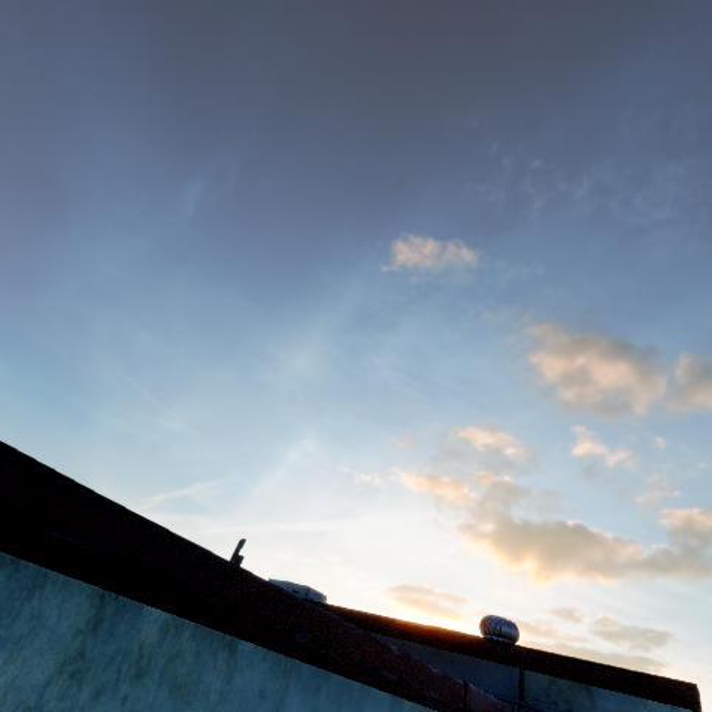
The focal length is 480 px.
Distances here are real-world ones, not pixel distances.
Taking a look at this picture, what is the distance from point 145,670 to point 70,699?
293mm

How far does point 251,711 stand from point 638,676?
5920 millimetres

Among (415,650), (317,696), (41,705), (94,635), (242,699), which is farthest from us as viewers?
(415,650)

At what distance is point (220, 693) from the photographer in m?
2.05

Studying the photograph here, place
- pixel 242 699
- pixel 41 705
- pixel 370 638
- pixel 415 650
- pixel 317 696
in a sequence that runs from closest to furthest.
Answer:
pixel 41 705, pixel 242 699, pixel 317 696, pixel 370 638, pixel 415 650

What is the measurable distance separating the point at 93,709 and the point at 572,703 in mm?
6703

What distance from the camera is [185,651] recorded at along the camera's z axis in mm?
1923

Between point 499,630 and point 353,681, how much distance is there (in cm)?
601

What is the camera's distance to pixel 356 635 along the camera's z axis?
9.44 feet

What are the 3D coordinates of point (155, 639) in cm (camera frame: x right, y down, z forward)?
(-80, 112, 181)

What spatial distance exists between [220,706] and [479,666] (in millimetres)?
6109

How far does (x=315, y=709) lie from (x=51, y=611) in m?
1.74

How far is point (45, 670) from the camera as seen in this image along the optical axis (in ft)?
4.76

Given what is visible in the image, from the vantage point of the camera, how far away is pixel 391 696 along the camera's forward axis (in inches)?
131

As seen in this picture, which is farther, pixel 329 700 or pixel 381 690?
pixel 381 690

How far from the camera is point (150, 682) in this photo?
1.77 metres

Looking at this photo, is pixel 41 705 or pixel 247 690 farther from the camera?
pixel 247 690

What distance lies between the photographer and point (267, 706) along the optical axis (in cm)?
229

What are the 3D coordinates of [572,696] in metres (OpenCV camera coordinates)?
(2.65, 4.30, 6.35)

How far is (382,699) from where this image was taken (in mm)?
3212

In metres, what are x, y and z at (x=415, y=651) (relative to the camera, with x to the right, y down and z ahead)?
(0.83, 4.52, 7.41)

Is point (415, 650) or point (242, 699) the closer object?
point (242, 699)

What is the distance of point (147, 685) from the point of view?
1.75 m
